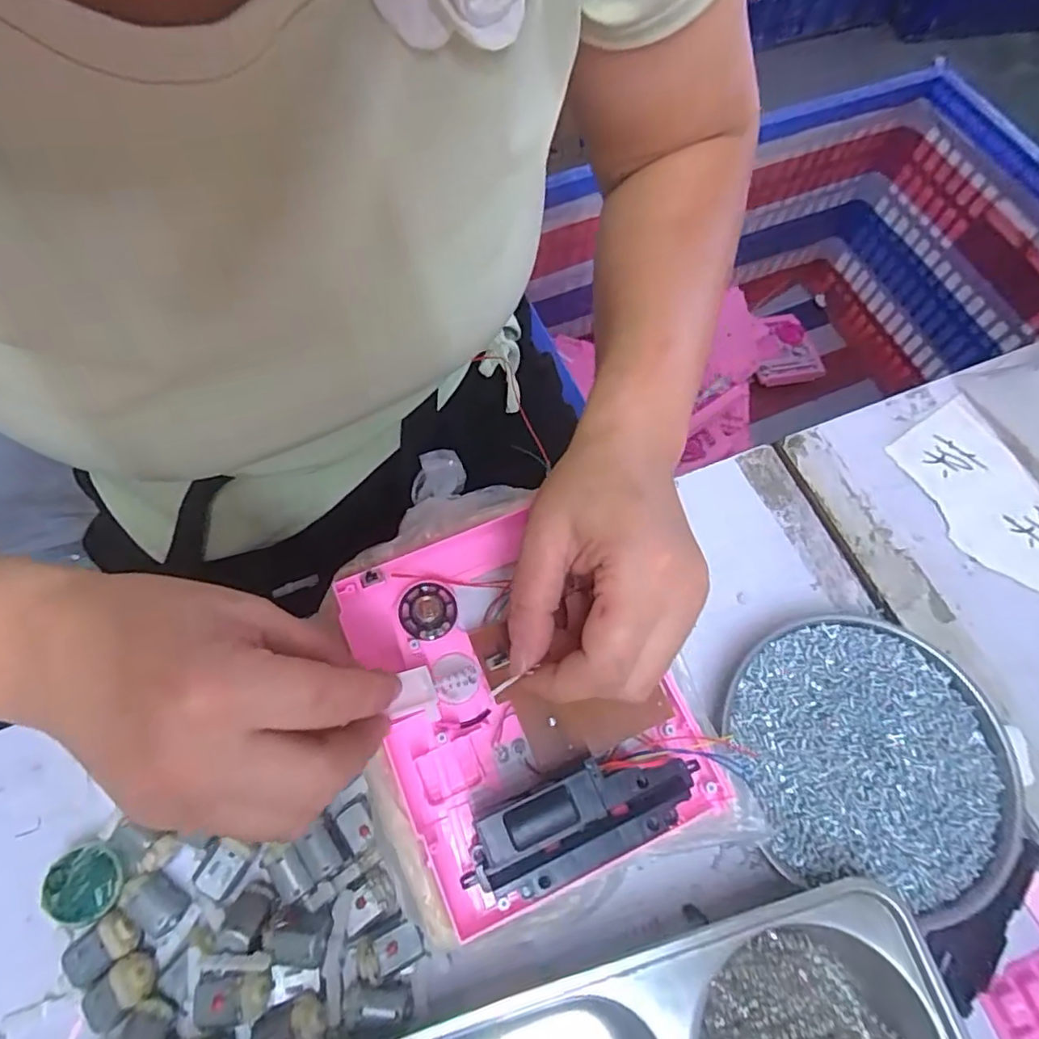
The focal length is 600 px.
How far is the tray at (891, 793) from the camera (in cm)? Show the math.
Endpoints: (924, 642), (924, 935)
Physical span: about 14.5 cm
Span in the image = 935 - 642 = 293 px
Distance from the camera = focal length * physical span / span in the image = 600 * 14.5 / 293 = 29.7 cm
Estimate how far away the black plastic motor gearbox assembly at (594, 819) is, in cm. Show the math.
Endpoints: (462, 885), (698, 762)
Physical span: about 11.0 cm
Span in the image = sqrt((698 - 462)^2 + (885 - 762)^2) = 266 px
Distance from the camera = focal length * physical span / span in the image = 600 * 11.0 / 266 = 24.8 cm
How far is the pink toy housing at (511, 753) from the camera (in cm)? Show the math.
Endpoints: (406, 552), (580, 879)
Physical span: about 17.0 cm
Span in the image = sqrt((580 - 406)^2 + (879 - 552)^2) = 370 px
Distance from the camera = focal length * physical span / span in the image = 600 * 17.0 / 370 = 27.6 cm
